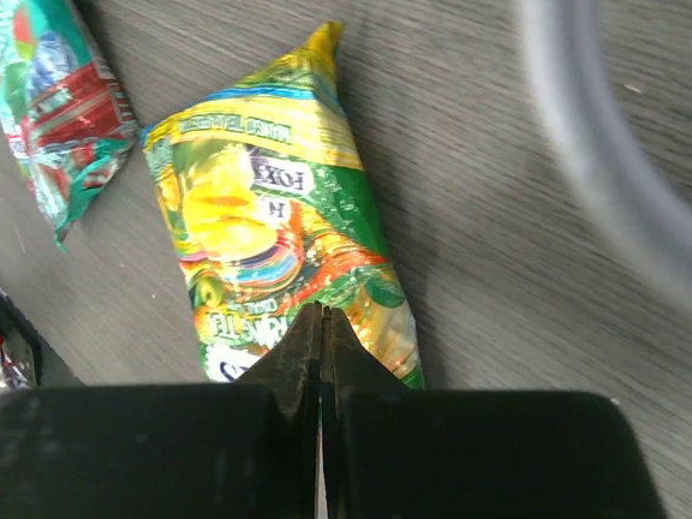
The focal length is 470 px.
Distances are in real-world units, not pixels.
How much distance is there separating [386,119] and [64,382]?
440 mm

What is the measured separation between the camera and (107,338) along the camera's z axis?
0.356 meters

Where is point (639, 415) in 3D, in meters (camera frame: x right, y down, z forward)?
(0.088, 0.047, 0.143)

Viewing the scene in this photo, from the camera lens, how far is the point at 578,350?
147 millimetres

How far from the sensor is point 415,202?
164 millimetres

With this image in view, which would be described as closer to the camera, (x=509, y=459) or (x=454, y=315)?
(x=509, y=459)

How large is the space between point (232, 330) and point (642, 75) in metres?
0.171

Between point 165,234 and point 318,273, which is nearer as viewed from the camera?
point 318,273

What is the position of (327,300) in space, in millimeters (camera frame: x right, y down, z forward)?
(-7, 15, 170)

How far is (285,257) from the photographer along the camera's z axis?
176 mm

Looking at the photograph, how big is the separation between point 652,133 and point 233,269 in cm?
14.9

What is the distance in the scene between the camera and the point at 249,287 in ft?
0.630

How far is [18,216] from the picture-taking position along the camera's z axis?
1.265 ft

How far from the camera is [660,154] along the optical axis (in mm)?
119

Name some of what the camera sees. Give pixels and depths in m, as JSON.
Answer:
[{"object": "yellow-green bag", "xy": [266, 227], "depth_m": 0.175}]

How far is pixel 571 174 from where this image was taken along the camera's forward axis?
5.22 inches

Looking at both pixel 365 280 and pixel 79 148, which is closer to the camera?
pixel 365 280

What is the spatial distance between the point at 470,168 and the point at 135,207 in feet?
0.669
